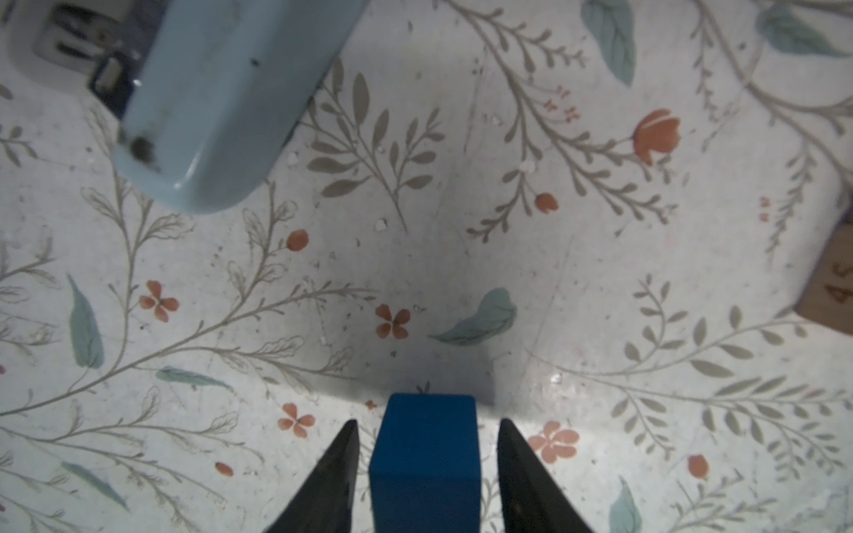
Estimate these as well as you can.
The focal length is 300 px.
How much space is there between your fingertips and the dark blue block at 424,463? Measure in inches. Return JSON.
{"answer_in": 0.6}
